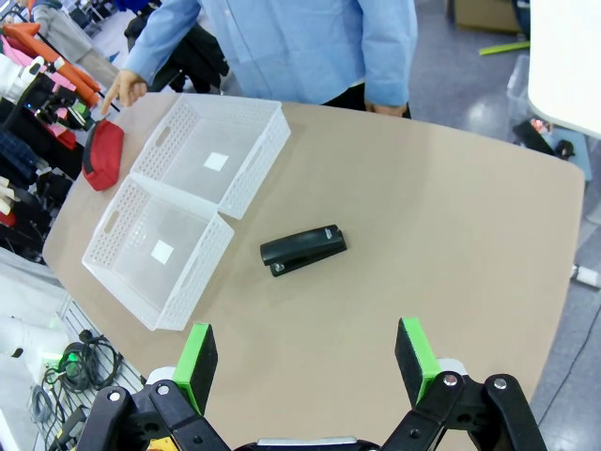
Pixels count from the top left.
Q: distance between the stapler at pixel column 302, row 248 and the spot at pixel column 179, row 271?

A straight line from the stapler at pixel column 302, row 248 to the spot at pixel column 179, row 271 would be 10.1 in long.

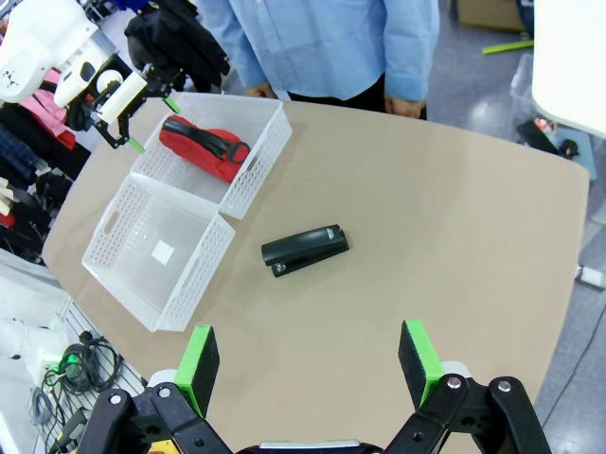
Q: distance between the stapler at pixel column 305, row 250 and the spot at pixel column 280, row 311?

A straight line from the stapler at pixel column 305, row 250 to the spot at pixel column 280, row 311 would be 4.0 in long.

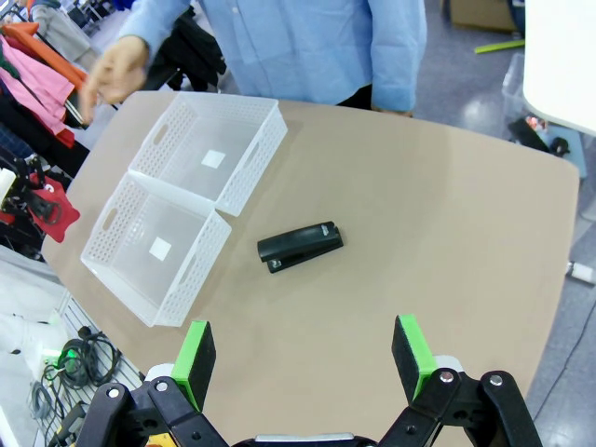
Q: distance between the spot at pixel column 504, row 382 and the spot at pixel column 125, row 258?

A straight line from the spot at pixel column 504, row 382 to the spot at pixel column 125, row 258 would be 28.0 in long.

